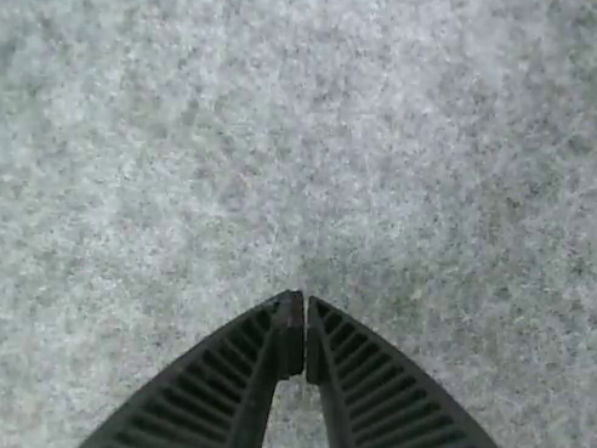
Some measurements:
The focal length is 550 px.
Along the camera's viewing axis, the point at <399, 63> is 139 millimeters out.
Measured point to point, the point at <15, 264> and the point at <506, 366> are 123 millimeters apart.
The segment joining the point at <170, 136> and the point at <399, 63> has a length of 61 millimeters.
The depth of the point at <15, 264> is 139 millimeters.
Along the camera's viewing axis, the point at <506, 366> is 134 millimeters out.
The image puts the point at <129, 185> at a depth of 139 millimeters.
